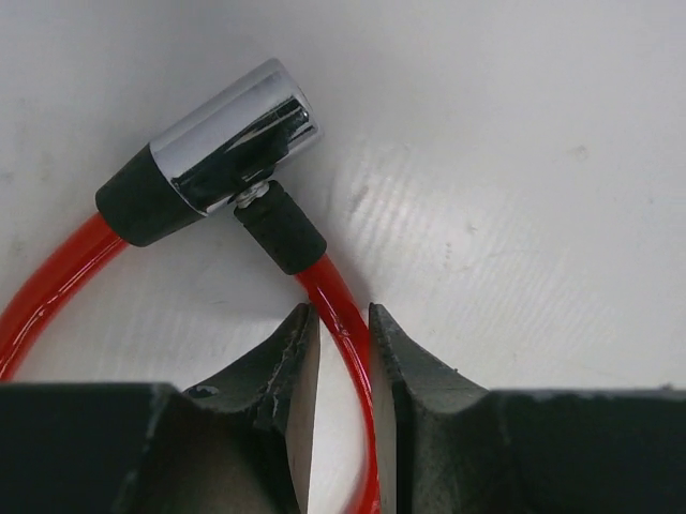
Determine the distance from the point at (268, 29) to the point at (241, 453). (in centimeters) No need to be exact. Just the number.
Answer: 11
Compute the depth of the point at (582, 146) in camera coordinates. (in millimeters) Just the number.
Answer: 143
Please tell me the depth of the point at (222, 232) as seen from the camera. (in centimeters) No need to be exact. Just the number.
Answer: 13
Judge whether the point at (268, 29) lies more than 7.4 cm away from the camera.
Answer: yes
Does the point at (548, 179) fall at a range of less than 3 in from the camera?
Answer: no
